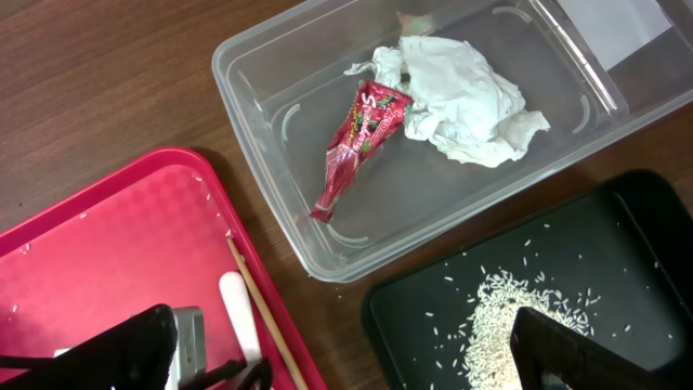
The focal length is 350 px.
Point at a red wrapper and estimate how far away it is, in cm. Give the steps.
Location: (357, 137)
Edge pixels: (321, 220), (389, 88)
Size in the image = √((389 - 321)² + (220 - 88)²) = 148 px
True size ≈ 13.3 cm
Depth = focal length · true size / size in the image = 350 · 13.3 / 148 = 31.5 cm
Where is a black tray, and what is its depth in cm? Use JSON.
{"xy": [640, 217], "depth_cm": 31.0}
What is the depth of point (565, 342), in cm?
7.3
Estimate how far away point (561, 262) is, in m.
0.307
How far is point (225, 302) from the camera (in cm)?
30.7
